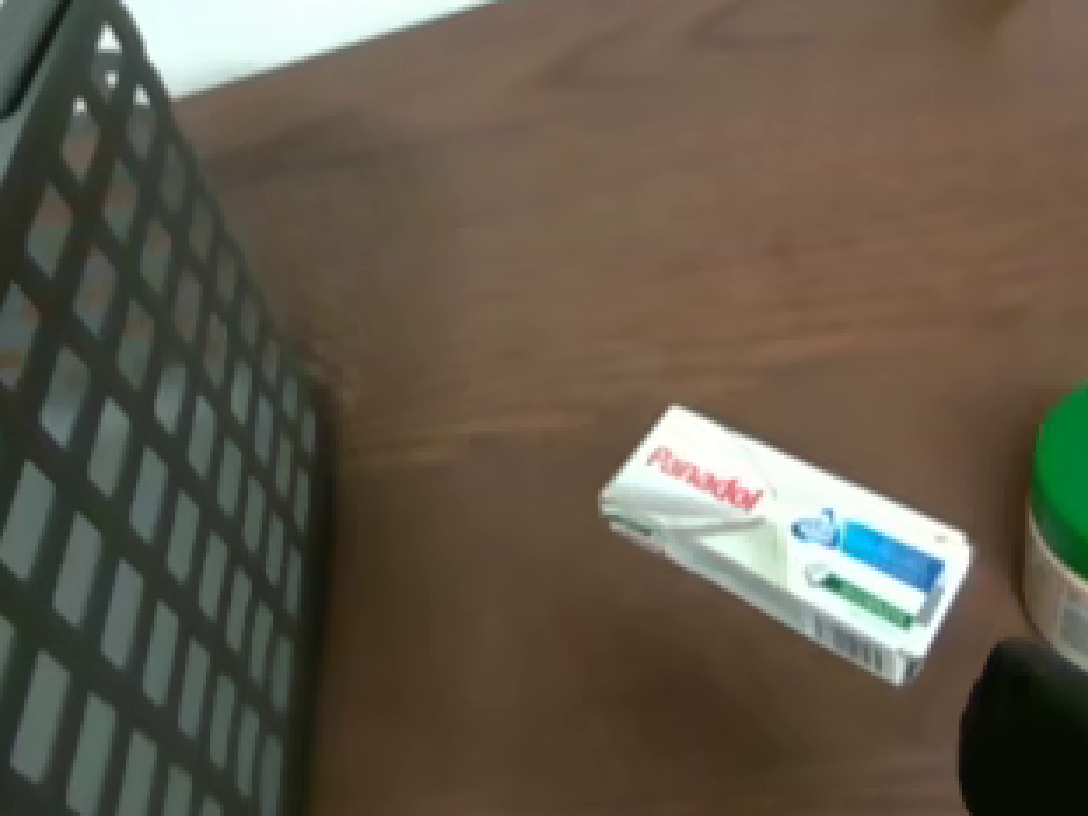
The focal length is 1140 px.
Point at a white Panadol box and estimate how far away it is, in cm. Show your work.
Pixel: (792, 537)
Opposite edges: (631, 459), (944, 616)
Span in pixels = sqrt((944 - 631)**2 + (616 - 459)**2) = 350 px
Actual span ~ 12.1 cm
Depth = focal length * actual span / span in pixels = 1140 * 12.1 / 350 = 39.4 cm
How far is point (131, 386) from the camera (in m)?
0.311
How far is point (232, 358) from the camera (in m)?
0.391
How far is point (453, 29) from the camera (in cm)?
71.6
